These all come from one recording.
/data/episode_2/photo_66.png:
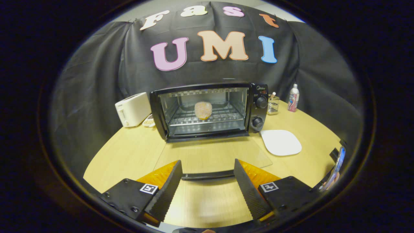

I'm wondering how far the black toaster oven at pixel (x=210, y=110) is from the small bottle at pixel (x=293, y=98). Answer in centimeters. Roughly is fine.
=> approximately 56 cm
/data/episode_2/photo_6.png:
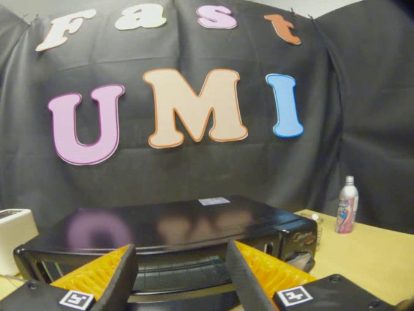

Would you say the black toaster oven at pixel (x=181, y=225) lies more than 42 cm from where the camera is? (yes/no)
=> no
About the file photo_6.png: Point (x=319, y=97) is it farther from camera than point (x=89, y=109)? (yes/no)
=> yes
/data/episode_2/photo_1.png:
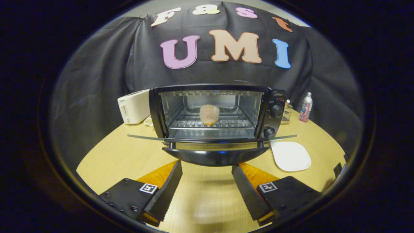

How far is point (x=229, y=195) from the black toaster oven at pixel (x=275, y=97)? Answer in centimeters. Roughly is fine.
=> approximately 26 cm
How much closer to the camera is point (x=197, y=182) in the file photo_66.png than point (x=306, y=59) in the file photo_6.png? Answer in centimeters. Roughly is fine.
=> 67 cm
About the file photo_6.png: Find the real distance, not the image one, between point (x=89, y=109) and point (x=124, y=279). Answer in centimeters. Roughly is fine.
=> approximately 66 cm
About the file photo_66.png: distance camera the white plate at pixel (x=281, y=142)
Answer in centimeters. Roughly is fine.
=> approximately 29 cm
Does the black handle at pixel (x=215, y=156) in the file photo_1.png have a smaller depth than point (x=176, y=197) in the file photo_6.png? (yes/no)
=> yes
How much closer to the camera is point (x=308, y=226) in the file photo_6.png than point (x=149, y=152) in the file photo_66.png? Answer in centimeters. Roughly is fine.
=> 11 cm
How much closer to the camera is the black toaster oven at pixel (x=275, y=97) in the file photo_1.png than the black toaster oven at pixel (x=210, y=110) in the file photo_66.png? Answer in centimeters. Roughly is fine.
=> 12 cm
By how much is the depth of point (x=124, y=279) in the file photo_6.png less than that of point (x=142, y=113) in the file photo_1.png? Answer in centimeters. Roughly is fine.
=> 37 cm
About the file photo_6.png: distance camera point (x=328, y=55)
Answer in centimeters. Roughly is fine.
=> approximately 92 cm
